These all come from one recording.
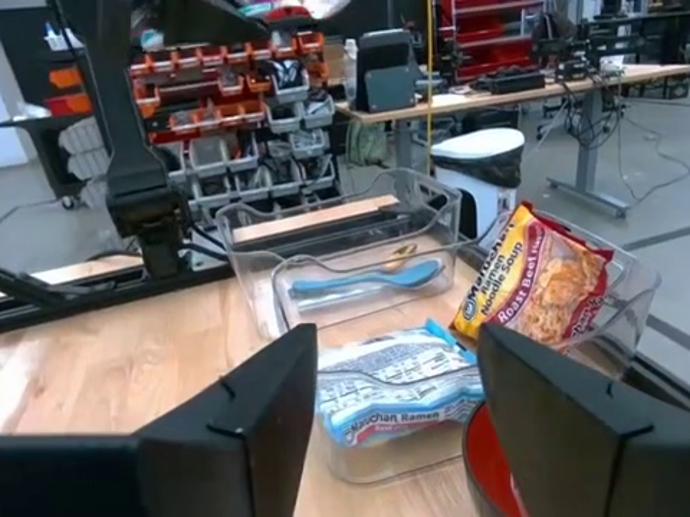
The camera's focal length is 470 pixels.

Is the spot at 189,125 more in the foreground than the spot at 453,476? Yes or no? no
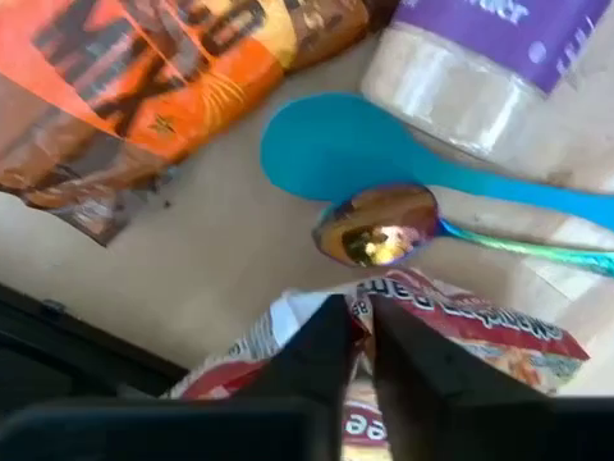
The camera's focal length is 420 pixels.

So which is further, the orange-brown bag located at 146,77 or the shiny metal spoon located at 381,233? Measured from the camera, the farther of the orange-brown bag located at 146,77 and the shiny metal spoon located at 381,233 is the shiny metal spoon.
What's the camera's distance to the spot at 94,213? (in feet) In camera coordinates, the spot at 94,213 has a depth of 0.4 ft.
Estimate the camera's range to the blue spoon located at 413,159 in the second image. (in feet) Relative to the camera, the blue spoon located at 413,159 in the second image sits at a depth of 0.5 ft.
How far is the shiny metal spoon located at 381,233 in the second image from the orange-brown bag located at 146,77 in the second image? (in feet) Measured point to point, the shiny metal spoon located at 381,233 in the second image and the orange-brown bag located at 146,77 in the second image are 0.3 ft apart.
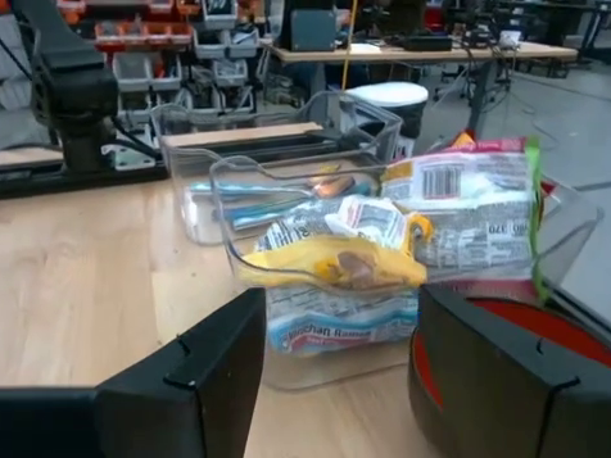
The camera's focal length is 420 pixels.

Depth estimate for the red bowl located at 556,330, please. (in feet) Relative to the camera, the red bowl located at 556,330 sits at a depth of 0.8 ft.
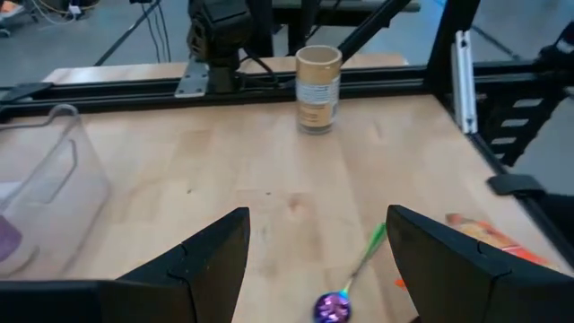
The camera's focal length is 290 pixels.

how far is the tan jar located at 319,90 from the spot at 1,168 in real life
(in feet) The tan jar located at 319,90 lies at a distance from the spot at 1,168 of about 1.5 ft.
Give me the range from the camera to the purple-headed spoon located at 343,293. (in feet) The distance between the lens and the purple-headed spoon located at 343,293 is 0.9 ft.
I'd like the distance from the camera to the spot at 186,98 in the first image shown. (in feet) The distance from the camera to the spot at 186,98 in the first image shown is 6.8 ft.
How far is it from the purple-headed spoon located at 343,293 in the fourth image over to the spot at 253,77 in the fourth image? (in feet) Measured in 3D, the distance from the purple-headed spoon located at 343,293 in the fourth image to the spot at 253,77 in the fourth image is 1.3 ft.
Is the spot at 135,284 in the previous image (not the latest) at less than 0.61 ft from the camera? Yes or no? no
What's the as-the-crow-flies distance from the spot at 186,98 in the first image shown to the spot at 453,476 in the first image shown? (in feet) The distance of the spot at 186,98 in the first image shown from the spot at 453,476 in the first image shown is about 6.9 ft.
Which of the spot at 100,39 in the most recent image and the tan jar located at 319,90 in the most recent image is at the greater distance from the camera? Of the spot at 100,39 in the most recent image and the tan jar located at 319,90 in the most recent image, the one sitting further away is the spot at 100,39 in the most recent image.
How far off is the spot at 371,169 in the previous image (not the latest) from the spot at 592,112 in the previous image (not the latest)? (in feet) Between the spot at 592,112 in the previous image (not the latest) and the spot at 371,169 in the previous image (not the latest), the distance is 14.9 ft.
